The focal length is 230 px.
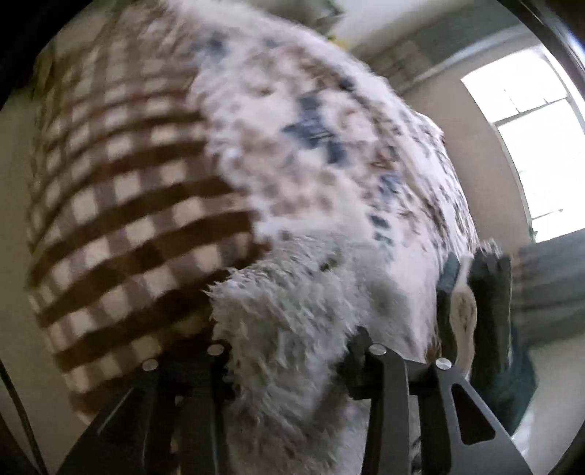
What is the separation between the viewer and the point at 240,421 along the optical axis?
0.07 meters

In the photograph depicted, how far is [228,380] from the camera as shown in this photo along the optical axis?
7.7 cm

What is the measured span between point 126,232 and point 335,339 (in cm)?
11.8

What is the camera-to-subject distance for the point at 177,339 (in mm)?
97

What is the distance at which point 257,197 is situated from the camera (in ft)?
0.50

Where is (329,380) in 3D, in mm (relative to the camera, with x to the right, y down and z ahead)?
(15, 59, 88)

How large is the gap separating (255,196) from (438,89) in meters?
2.00

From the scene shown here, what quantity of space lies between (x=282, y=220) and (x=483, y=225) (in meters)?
1.72

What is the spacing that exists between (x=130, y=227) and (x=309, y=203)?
0.450 feet

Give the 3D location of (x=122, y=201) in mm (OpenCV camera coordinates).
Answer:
(-92, -25, 92)

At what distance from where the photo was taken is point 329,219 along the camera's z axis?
0.20 meters

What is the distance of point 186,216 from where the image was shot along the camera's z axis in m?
0.12

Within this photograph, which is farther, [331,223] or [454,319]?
[454,319]

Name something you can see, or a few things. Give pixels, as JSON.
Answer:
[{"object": "floral bedspread", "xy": [329, 128]}, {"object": "bright window", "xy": [530, 147]}]

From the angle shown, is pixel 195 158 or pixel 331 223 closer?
pixel 195 158

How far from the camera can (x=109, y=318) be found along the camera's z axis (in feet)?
0.25

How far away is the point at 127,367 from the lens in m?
0.07

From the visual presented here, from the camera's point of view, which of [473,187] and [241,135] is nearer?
[241,135]
